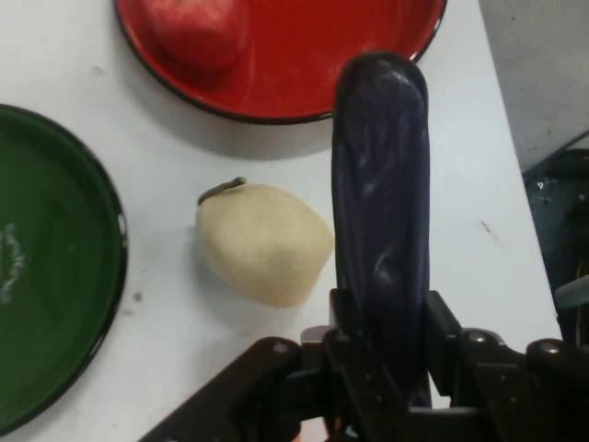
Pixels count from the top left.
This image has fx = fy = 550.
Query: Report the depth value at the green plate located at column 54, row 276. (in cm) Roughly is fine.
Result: Close to 38 cm.
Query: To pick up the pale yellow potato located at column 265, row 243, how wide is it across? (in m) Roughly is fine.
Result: Around 0.09 m, I'd say.
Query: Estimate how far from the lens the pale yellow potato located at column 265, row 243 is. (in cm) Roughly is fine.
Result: 32 cm.
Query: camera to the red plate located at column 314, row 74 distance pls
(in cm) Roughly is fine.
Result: Approximately 41 cm.
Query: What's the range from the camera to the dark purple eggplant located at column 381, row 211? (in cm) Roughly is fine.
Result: Around 17 cm.
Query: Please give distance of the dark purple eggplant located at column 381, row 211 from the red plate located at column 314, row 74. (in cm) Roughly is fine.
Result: Approximately 26 cm.
